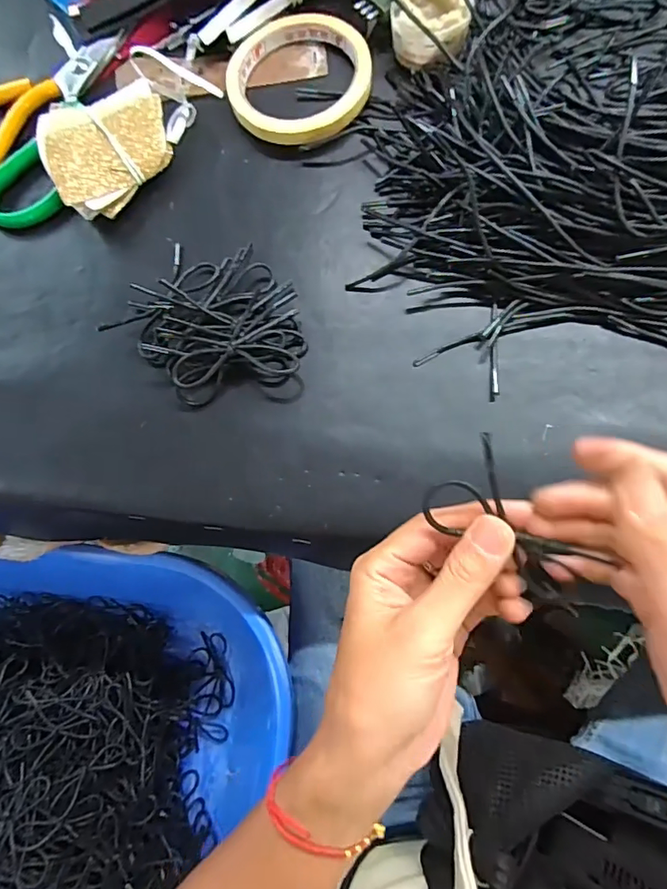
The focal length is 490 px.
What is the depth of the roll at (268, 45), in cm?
32.3
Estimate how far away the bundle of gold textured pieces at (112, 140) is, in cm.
31.6
